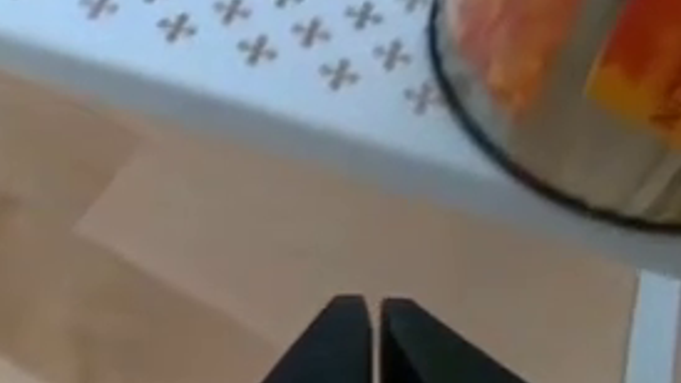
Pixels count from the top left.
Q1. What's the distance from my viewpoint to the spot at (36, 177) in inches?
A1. 11.4 inches

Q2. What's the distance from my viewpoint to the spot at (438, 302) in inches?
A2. 11.0 inches

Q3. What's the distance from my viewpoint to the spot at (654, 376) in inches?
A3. 10.7 inches

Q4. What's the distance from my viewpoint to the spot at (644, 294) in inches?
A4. 11.3 inches

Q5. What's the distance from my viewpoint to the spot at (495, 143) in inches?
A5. 5.5 inches

